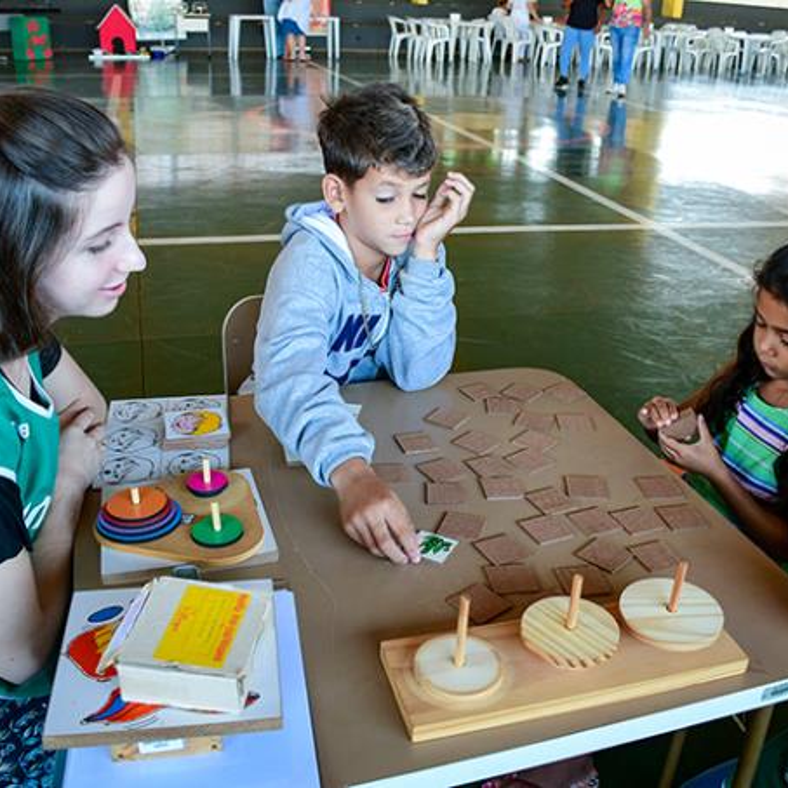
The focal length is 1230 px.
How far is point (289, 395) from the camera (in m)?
1.492
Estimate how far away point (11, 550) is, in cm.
116.8
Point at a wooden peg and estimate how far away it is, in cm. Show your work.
Position in the image: (461, 632)
Opposite edges: (460, 667), (465, 594)
Apparent size = √((465 - 460)² + (667 - 594)²) = 73 px
True size ≈ 6.5 cm
Distance from the camera = focal length × true size / apparent size = 1230 × 6.5 / 73 = 109.5 cm
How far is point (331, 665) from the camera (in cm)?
112.9
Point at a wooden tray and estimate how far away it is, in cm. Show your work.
Position in the image: (548, 682)
Opposite edges: (395, 696), (747, 661)
Apparent size = √((747 - 395)² + (696 - 661)²) = 354 px
True size ≈ 31.6 cm
Distance from the camera = focal length × true size / apparent size = 1230 × 31.6 / 354 = 109.8 cm
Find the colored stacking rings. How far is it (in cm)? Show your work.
Position in the image: (138, 515)
Opposite edges: (98, 522), (181, 510)
Apparent size = √((181 - 98)² + (522 - 510)²) = 84 px
True size ≈ 8.7 cm
Distance from the camera = focal length × true size / apparent size = 1230 × 8.7 / 84 = 127.4 cm
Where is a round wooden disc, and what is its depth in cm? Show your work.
Position in the image: (672, 625)
Opposite edges: (620, 601), (721, 628)
Apparent size = √((721 - 620)² + (628 - 601)²) = 105 px
True size ≈ 10.0 cm
Distance from the camera = focal length × true size / apparent size = 1230 × 10.0 / 105 = 117.1 cm
